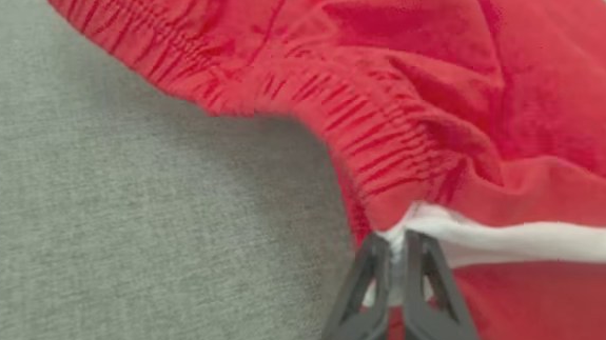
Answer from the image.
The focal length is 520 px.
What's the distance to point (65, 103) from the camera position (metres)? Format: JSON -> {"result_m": 0.203}
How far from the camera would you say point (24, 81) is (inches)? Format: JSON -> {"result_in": 8.4}
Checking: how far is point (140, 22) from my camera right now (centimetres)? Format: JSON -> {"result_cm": 17.5}
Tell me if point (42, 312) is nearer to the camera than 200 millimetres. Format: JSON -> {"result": true}
